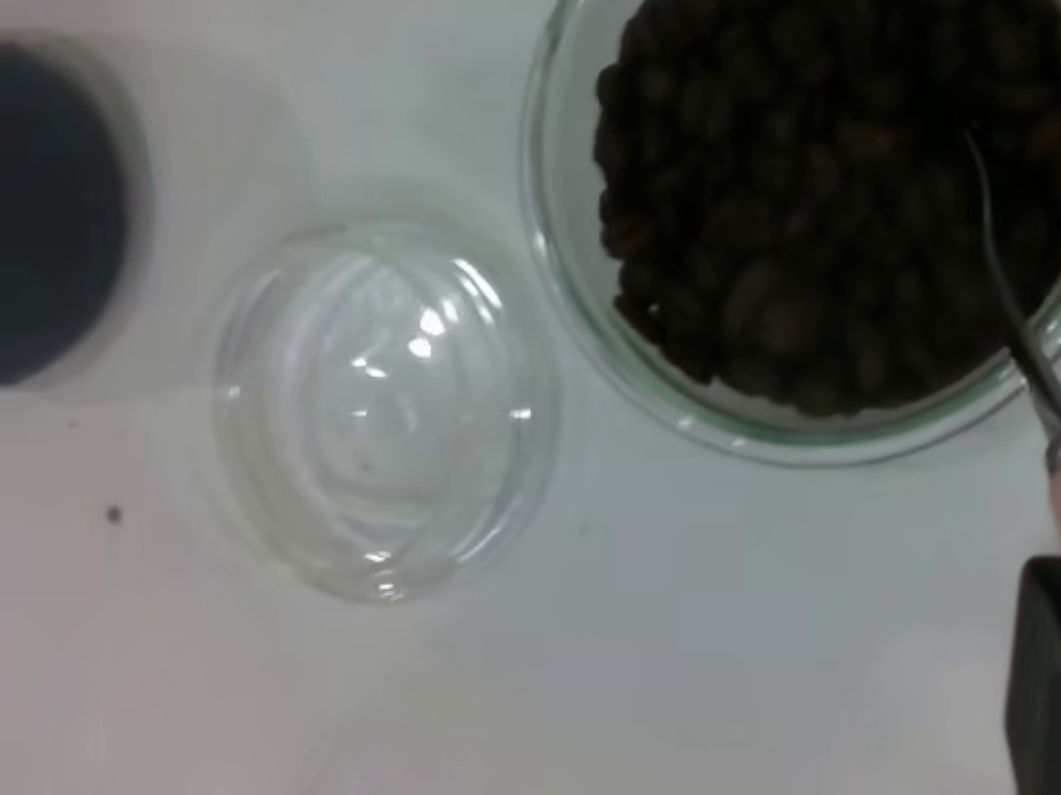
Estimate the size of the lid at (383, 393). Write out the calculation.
Actual size ≈ 8.7 cm
Edge pixels: (344, 225), (429, 588)
Apparent size = √((429 - 344)² + (588 - 225)²) = 373 px
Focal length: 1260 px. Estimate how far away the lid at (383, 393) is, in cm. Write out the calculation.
Depth = focal length × actual size / apparent size = 1260 × 8.7 / 373 = 29.4 cm
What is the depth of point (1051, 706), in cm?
11.0
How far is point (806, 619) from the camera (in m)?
0.255
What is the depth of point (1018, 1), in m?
0.186
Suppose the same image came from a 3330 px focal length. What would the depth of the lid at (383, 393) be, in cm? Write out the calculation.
Depth = focal length × actual size / apparent size = 3330 × 8.7 / 373 = 77.7 cm
